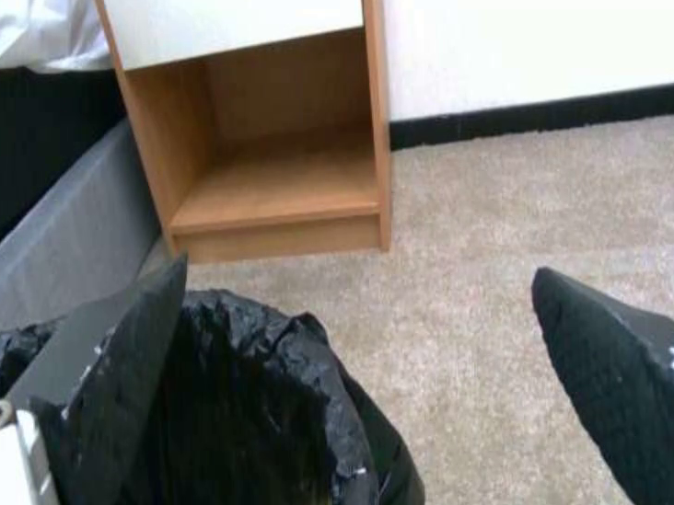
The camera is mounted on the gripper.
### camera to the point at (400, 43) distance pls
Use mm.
About 939 millimeters from the camera.

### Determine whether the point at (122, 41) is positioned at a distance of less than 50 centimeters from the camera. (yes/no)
No

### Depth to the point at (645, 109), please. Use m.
Roughly 0.939 meters.

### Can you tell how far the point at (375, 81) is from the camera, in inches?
It's about 25.8 inches away.

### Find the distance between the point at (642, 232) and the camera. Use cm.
69.4 centimeters.

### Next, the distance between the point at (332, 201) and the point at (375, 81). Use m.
The distance is about 0.171 meters.

